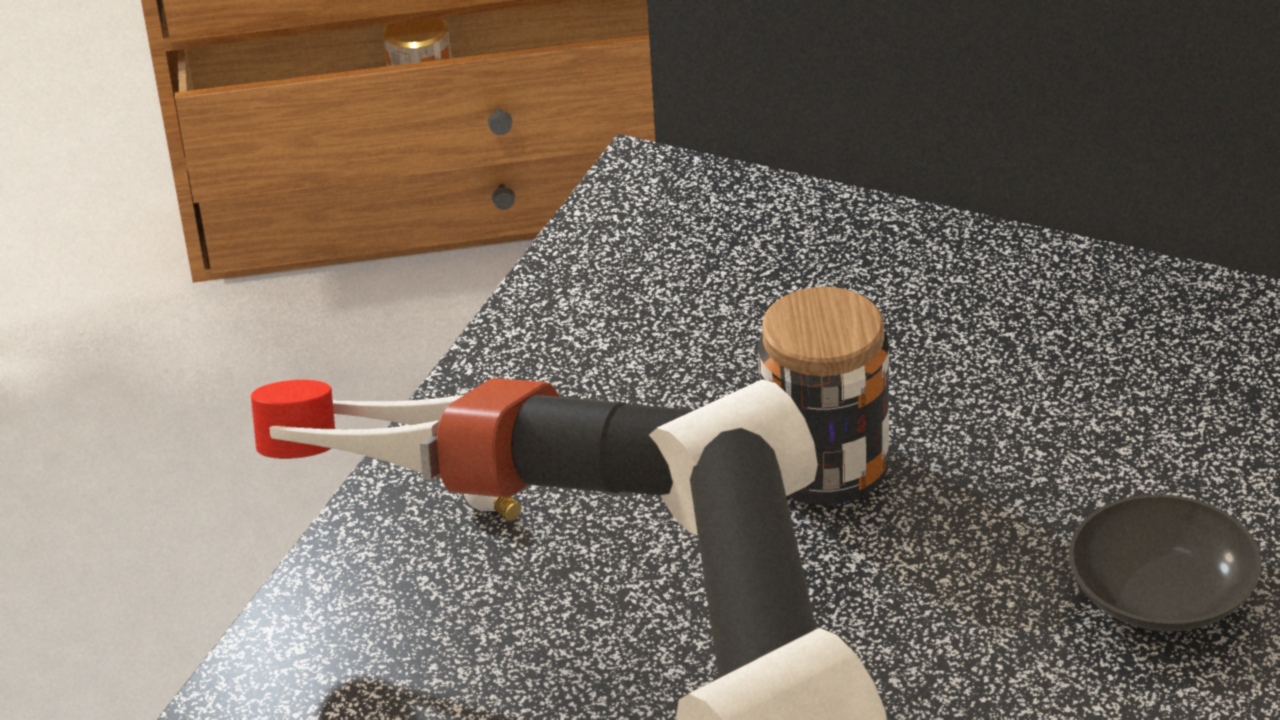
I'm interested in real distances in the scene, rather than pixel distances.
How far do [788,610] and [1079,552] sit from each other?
0.480 metres

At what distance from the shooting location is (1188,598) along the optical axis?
6.179 ft

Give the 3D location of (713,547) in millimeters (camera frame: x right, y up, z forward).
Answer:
(39, -99, 1566)

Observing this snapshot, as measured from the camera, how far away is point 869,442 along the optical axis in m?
1.947

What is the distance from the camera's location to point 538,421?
176.4cm

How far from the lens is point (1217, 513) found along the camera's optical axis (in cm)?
190.8

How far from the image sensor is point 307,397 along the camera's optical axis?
6.045ft

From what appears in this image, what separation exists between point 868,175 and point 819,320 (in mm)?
454

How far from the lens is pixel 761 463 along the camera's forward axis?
1663 millimetres

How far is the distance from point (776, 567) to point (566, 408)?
0.286 meters

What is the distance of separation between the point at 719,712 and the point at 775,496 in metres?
0.282

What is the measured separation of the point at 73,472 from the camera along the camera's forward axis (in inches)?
127.18

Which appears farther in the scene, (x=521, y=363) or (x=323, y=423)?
(x=521, y=363)

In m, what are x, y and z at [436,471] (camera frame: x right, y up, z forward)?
(-0.121, -0.066, 1.772)

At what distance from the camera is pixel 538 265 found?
2.198 metres

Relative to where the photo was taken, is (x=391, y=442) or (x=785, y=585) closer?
(x=785, y=585)
